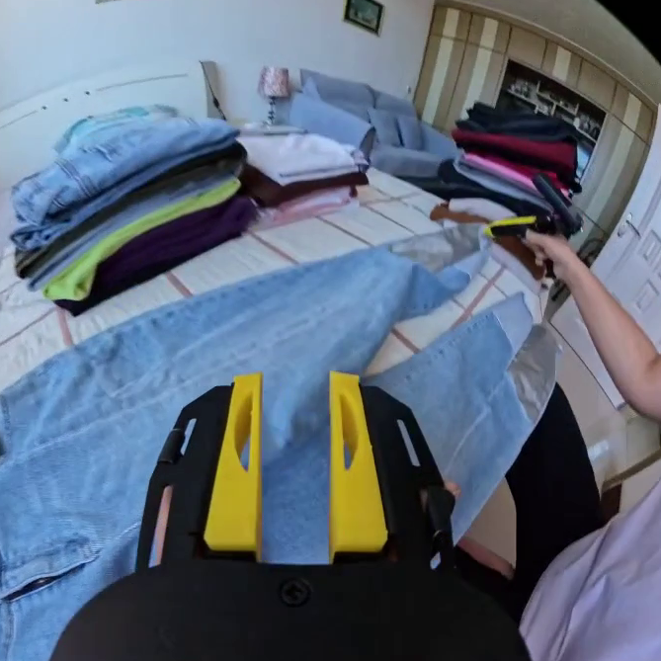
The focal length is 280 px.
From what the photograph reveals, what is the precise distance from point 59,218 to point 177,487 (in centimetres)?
45.8

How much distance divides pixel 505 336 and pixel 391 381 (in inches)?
13.16

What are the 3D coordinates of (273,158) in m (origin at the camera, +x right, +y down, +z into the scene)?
(-0.116, -0.403, 0.580)

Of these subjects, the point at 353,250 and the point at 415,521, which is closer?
the point at 415,521

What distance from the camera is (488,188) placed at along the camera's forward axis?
677 millimetres

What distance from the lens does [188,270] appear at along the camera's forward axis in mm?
452

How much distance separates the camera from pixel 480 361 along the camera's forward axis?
0.438 m

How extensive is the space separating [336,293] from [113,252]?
37.0 centimetres

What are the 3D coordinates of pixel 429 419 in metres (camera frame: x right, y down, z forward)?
(0.132, 0.110, 0.341)

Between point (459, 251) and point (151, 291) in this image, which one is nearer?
point (151, 291)

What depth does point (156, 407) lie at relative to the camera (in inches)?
9.98

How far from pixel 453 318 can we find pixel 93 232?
62.1 centimetres

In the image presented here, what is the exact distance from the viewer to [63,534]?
0.124 metres

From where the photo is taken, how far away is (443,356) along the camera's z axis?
0.409 metres

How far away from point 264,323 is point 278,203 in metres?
0.334

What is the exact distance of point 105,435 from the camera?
0.207m

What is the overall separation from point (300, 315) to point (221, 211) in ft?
0.965

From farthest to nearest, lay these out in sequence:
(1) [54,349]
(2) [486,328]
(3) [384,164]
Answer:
1. (3) [384,164]
2. (2) [486,328]
3. (1) [54,349]

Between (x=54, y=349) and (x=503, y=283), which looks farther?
(x=503, y=283)

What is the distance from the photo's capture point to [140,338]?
317 millimetres

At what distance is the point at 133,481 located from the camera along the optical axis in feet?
0.605

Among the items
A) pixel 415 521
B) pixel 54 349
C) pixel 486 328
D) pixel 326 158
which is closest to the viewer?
pixel 415 521

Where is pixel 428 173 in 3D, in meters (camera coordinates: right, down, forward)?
(1.144, -1.795, 2.876)
